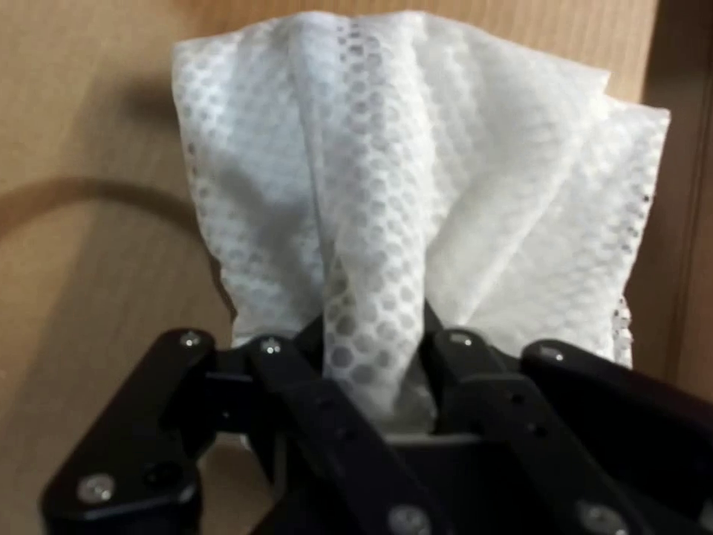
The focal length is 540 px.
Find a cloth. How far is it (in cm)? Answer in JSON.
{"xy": [421, 162], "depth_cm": 14.7}
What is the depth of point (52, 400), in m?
0.179
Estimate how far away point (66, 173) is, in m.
0.191
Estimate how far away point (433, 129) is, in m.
0.157
